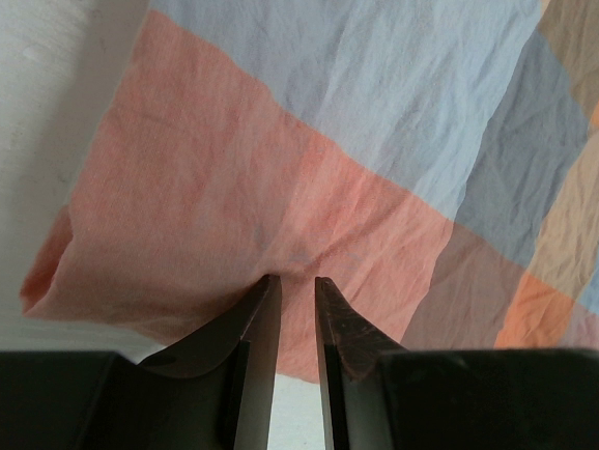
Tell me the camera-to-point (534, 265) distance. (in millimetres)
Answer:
258mm
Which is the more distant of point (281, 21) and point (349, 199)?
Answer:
point (349, 199)
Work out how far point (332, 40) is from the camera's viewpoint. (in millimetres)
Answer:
127mm
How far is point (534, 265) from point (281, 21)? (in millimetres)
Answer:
228mm
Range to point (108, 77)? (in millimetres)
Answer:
105mm
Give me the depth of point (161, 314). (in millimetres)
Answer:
119mm
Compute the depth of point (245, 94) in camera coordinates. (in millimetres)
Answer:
117mm
